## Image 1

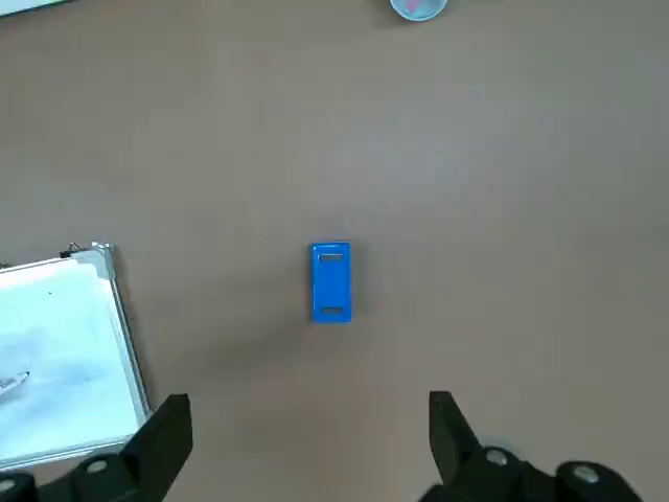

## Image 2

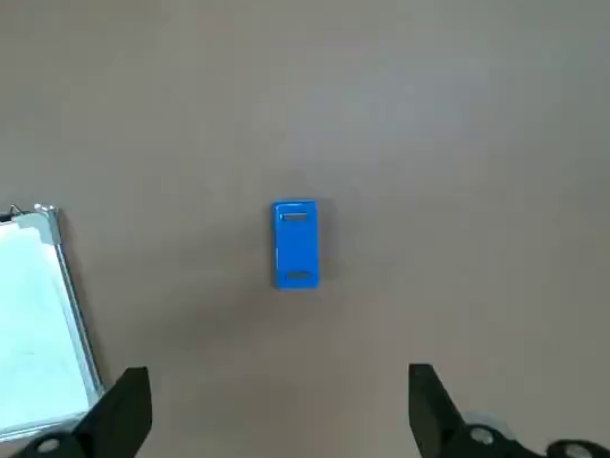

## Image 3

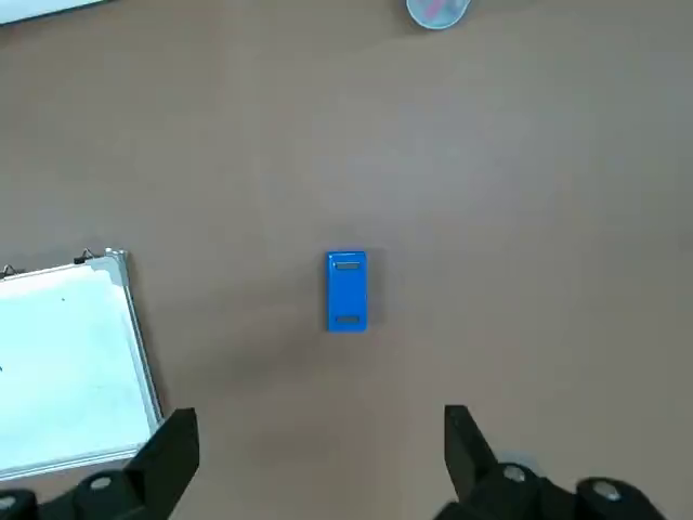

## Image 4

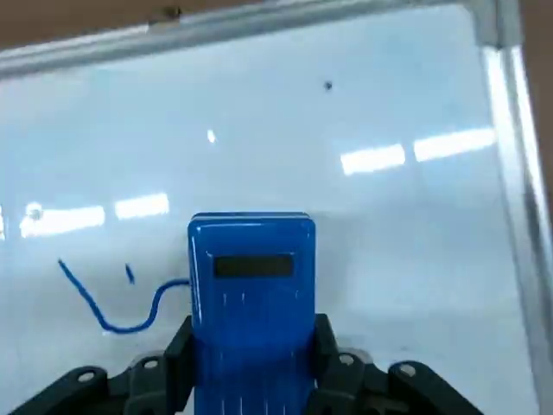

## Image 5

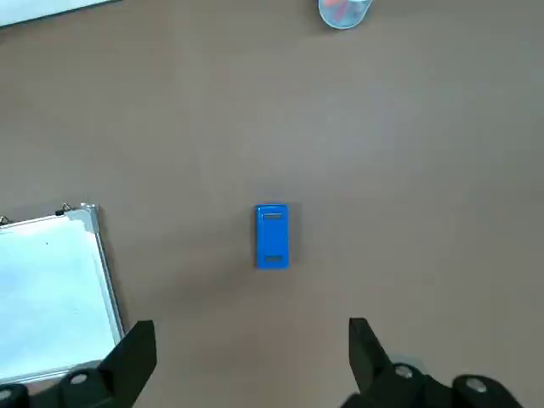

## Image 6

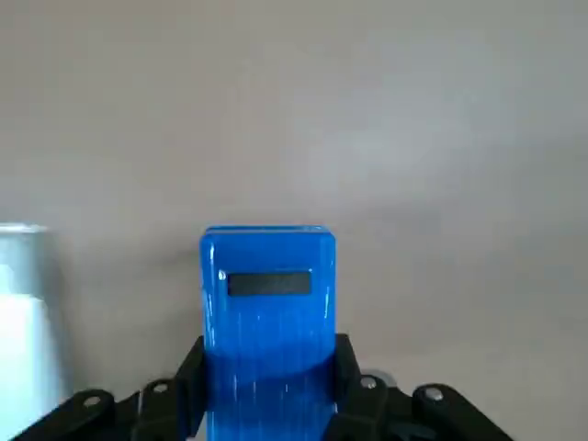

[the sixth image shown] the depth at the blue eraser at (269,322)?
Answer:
5.2 inches
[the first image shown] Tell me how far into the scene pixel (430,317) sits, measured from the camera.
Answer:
22.8 inches
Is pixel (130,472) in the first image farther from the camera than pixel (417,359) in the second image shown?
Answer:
No
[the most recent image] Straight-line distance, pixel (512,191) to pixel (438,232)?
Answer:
2.5 inches
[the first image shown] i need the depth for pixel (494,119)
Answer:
21.5 inches
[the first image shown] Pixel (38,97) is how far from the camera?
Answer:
21.9 inches
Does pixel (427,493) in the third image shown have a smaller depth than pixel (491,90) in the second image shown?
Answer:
No
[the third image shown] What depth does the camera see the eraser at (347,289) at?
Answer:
22.0 inches
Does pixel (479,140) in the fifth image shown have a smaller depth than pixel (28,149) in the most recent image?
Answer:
No
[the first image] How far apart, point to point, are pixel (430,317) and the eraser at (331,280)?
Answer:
6.1 inches
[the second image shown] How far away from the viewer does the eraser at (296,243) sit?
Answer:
21.2 inches
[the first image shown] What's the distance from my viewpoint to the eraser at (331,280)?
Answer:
21.3 inches
